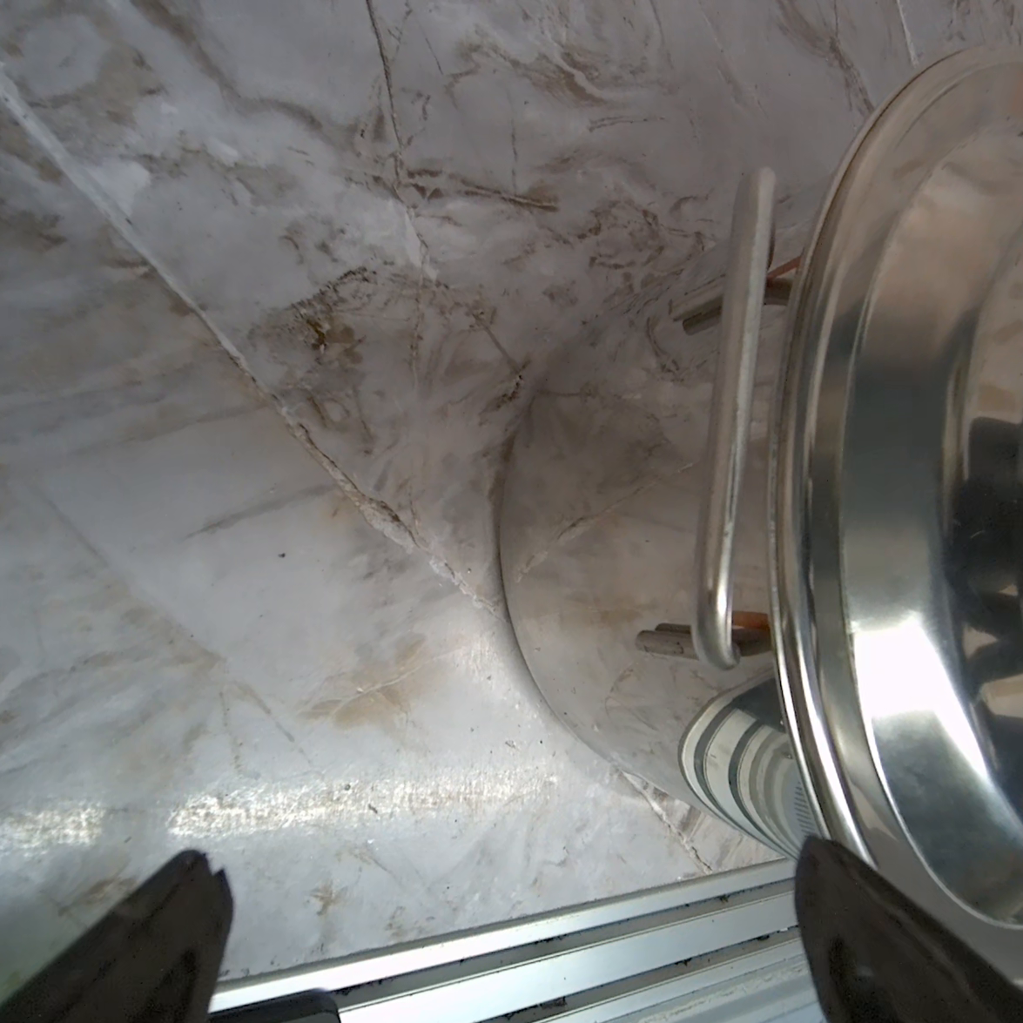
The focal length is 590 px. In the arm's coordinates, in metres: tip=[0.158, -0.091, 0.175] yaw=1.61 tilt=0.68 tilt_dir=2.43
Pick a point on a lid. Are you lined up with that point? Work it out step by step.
Lid: pixel (1006, 502)
Going straight down, the gripper lands at: (318, 678)
Gap right in the image ~ 0.127 m
Gap up in the image ~ 0.059 m
Image right, in the arm's axes = (cos(yaw), sin(yaw)) = (cos(1.61), sin(1.61)) = (-0.039, 0.999)
Image up, in the arm's axes = (-sin(yaw), cos(yaw)) = (-0.999, -0.039)
Move = gap right * image right + gap up * image up = 0.127 * (-0.039, 0.999) + 0.059 * (-0.999, -0.039) = (-0.064, 0.125) m
New position = tip + move = (0.158, -0.091) + (-0.064, 0.125) = (0.094, 0.034) m
Length of the move = sqrt((-0.064)**2 + 0.125**2) = 0.140 m
Lined up (within 0.02 m)? 0.140 >= 0.02, so no
